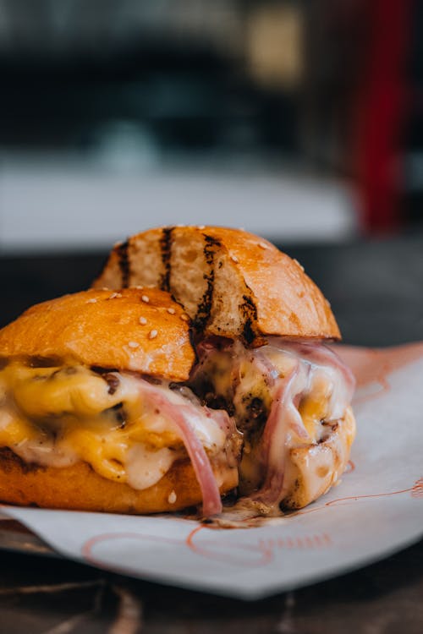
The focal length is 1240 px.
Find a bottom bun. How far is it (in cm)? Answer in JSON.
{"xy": [319, 464], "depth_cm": 47.1}
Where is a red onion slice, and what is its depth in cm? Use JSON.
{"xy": [190, 448], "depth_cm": 45.6}
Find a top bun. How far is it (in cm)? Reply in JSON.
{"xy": [225, 282], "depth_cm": 49.4}
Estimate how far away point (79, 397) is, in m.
0.45
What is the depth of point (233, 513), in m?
0.46
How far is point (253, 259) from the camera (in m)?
0.49
